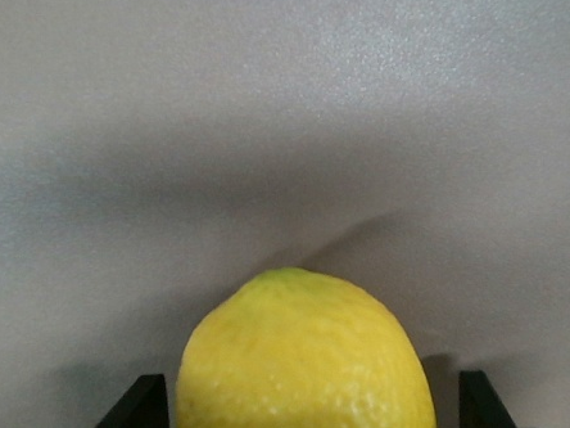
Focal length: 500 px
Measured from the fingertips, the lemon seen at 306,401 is 5.8 centimeters away.
